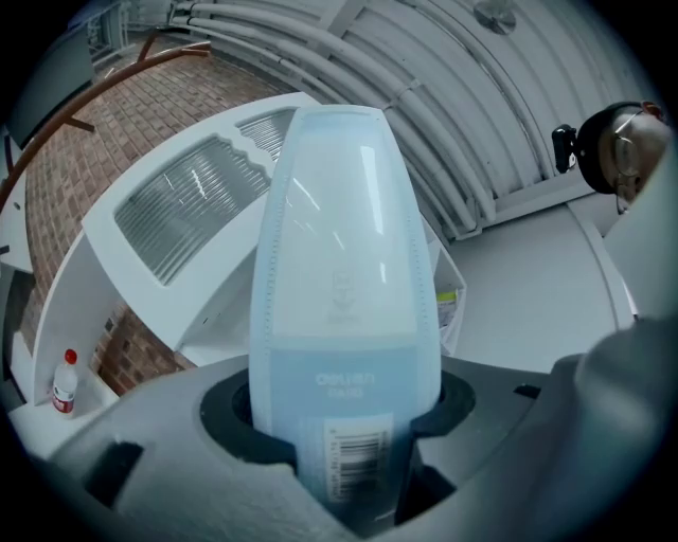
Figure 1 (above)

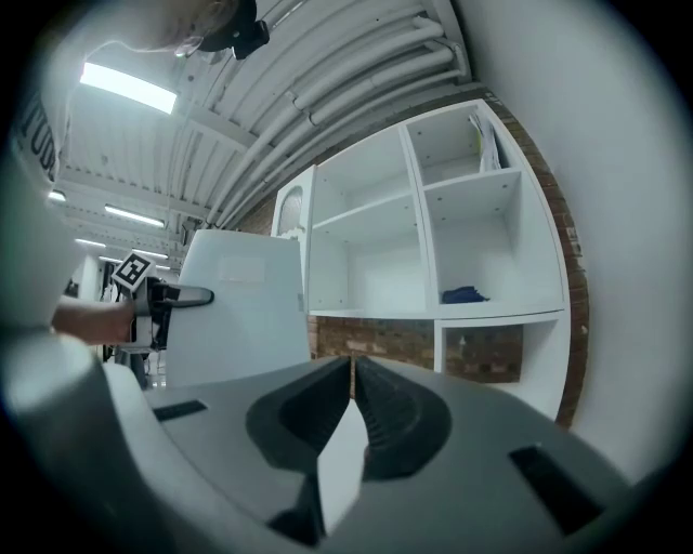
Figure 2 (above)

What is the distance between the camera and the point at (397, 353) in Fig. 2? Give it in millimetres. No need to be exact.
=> 650 millimeters
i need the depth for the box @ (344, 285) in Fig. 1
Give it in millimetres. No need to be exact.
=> 72 millimeters
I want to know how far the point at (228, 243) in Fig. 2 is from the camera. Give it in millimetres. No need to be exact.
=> 292 millimeters
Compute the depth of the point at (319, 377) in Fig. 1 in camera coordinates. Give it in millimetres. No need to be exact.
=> 62 millimeters
